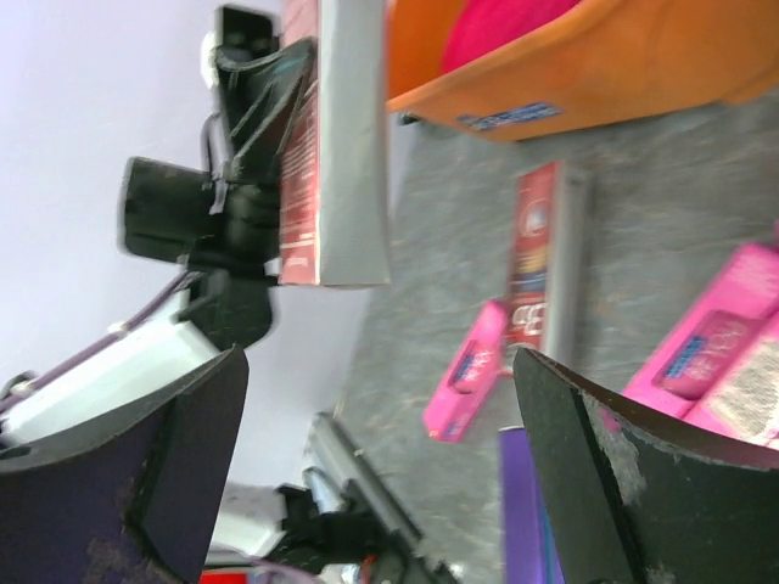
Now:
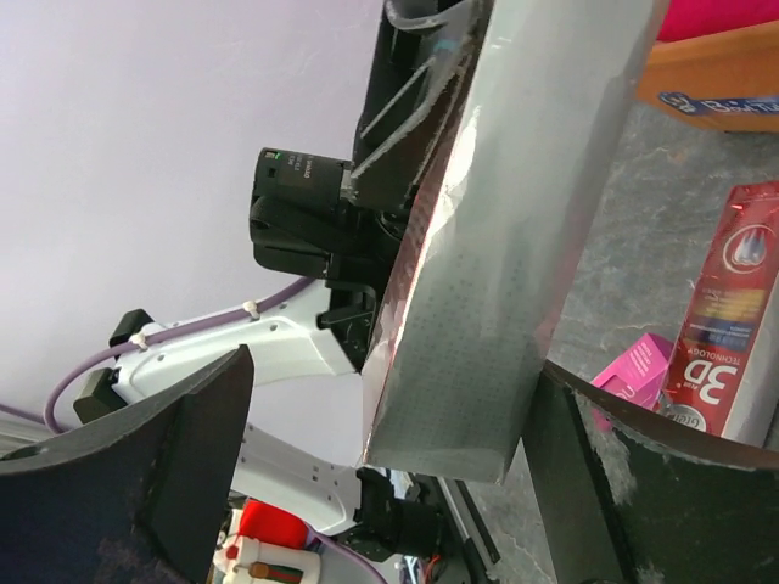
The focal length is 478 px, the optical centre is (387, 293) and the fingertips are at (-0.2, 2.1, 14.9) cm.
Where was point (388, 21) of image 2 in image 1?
[224, 70]
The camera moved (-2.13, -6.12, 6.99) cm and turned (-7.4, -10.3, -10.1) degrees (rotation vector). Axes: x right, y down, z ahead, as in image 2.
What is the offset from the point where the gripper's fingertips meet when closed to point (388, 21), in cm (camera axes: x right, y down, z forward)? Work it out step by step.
Same point in image 1: (224, 70)
Lens distortion: small
Corrected for the turn = (224, 70) rotated by (7.4, 10.3, 10.1) degrees = (354, -19)
Parallax in y = -19 − 21 = -40 px
Pixels from centre = -19 − 293 = -312 px
Depth = (focal length × move down − pixels from centre × move ahead) / parallax = (478 × (-6.12) − (-312) × 6.99) / (-40) = (-2925.36 − (-2180.88)) / (-40) = -744.48 / (-40) = 18.6 cm
Right of the camera = (x − centre x) × depth / focal length = (388 − 387) × 18.6 / 478 = 0.0 cm
Down from the camera = (y − centre y) × depth / focal length = (21 − 293) × 18.6 / 478 = -10.6 cm
Offset = (right, down, depth) − fingertips = (0.0, -10.6, 18.6) − (-0.2, 2.1, 14.9) = (0.2, -12.7, 3.7) cm
Between the fingers? no
